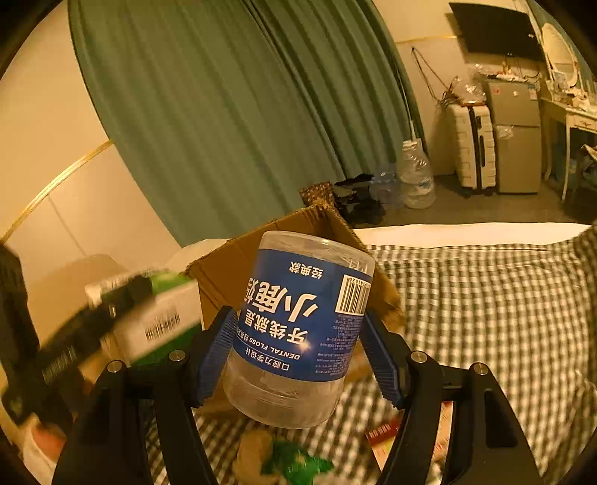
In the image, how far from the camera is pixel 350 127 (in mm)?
1781

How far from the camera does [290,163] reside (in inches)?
64.33

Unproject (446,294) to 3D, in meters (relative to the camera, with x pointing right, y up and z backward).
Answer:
(0.220, -0.068, -0.286)

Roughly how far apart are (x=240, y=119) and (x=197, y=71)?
1.355ft

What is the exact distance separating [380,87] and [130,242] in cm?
192.1

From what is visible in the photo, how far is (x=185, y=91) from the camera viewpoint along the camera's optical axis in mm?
854

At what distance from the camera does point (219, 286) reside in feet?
1.267

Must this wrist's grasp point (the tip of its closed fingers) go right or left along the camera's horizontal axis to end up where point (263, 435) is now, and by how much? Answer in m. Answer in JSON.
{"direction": "left", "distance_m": 0.047}

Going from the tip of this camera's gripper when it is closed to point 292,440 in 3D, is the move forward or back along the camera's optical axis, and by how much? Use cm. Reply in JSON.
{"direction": "forward", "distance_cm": 9.2}

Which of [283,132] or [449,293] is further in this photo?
[283,132]

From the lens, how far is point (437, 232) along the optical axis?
38.5cm

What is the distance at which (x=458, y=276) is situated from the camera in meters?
0.297

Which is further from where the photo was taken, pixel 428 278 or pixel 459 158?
pixel 459 158

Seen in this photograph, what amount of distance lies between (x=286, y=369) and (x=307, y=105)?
6.876 ft

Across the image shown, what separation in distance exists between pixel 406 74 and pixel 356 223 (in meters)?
1.254

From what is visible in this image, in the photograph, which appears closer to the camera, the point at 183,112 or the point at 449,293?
the point at 449,293

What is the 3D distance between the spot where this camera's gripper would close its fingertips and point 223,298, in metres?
0.310

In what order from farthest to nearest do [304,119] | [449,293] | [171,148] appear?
[304,119], [171,148], [449,293]

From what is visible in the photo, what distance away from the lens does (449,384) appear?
0.199 feet

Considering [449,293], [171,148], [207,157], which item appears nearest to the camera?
[449,293]

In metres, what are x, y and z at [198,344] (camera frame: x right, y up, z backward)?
(-0.041, -0.039, -0.080)

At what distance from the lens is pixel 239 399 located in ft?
0.298

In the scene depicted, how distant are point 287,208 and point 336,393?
1.471 m

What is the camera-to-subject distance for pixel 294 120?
1.681 meters

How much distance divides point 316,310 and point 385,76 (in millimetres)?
1953

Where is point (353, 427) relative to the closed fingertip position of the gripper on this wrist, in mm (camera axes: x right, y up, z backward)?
(65, -181, -82)

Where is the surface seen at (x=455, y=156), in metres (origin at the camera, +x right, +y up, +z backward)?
(1.104, 0.652, -1.246)
